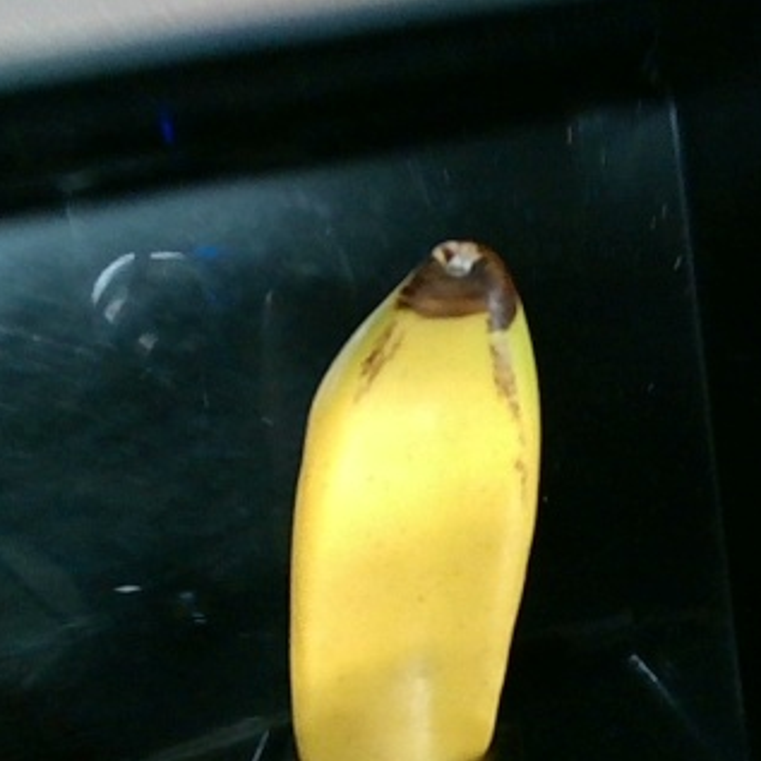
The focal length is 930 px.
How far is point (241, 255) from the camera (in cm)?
21.7
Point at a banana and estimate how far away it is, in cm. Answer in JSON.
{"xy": [416, 481], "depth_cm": 13.6}
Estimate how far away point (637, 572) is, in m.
0.264
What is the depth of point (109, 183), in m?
0.206
